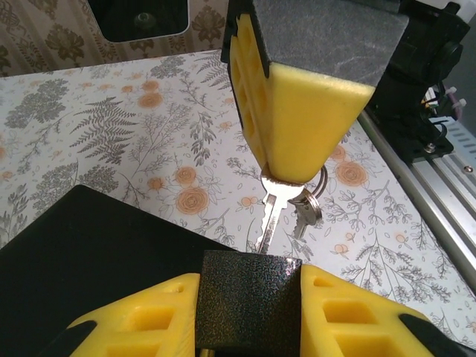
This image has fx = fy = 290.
If you crop this photo a little at a time from the bottom edge, which of the key near (271, 212) or the padlock near (249, 298) gets cut off first? Answer: the padlock
If the picture were mirrored top-to-bottom, would the padlock near (249, 298) then sit nearer the top edge than the key near (271, 212)? Answer: yes
